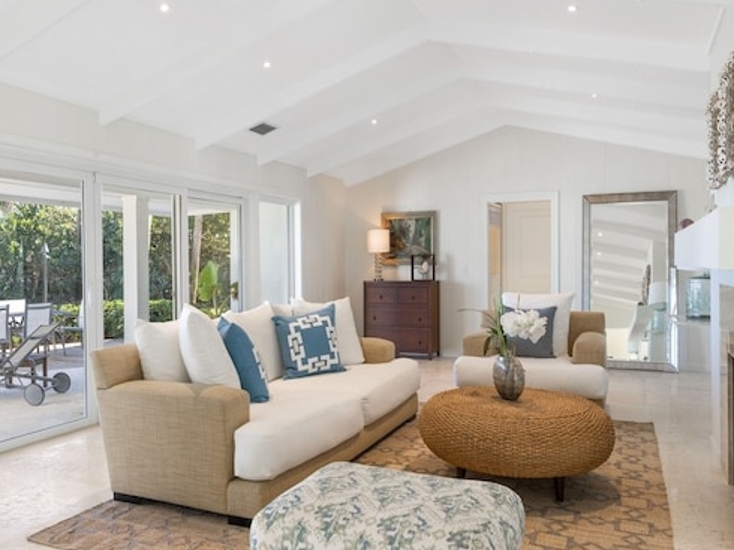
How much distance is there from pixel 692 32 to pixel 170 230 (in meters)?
4.29

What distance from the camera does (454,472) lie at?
3.43 metres

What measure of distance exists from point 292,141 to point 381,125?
1.03 meters

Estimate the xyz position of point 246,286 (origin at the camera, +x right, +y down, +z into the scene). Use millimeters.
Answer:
(-1297, 128, 6594)

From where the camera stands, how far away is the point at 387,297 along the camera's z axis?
798 centimetres

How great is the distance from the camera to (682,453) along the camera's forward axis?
12.9 ft

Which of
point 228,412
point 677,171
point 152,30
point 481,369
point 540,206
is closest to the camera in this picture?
point 228,412

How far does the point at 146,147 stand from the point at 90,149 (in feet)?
1.98

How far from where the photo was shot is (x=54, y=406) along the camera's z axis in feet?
14.7

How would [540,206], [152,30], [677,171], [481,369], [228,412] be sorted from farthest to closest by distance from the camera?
[540,206], [677,171], [481,369], [152,30], [228,412]

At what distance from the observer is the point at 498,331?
3601 mm

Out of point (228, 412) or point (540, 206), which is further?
point (540, 206)

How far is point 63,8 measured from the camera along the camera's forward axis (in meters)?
3.20

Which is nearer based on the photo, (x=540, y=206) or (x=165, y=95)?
(x=165, y=95)

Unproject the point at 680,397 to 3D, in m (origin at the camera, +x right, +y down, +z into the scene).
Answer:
(2.78, 1.09, 5.60)

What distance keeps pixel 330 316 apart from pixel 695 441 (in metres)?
2.58

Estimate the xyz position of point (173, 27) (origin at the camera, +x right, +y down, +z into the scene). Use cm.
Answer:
(-124, -157, 390)

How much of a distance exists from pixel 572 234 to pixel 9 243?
5.93 metres

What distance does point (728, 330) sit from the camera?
11.0 feet

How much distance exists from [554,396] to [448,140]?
487cm

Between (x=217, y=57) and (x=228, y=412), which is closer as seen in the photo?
(x=228, y=412)

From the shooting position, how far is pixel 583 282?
7.36 meters

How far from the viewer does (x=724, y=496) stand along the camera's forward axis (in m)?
3.17
